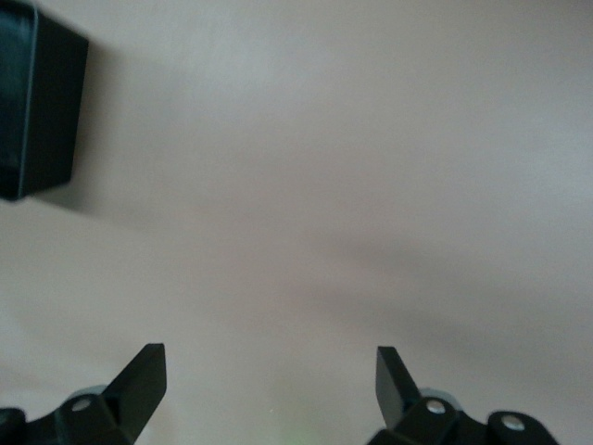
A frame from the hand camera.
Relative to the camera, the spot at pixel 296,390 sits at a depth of 23.4 inches.
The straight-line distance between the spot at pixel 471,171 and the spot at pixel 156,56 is 18.3 inches.
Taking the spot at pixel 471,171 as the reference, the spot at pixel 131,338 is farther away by 4.4 inches.
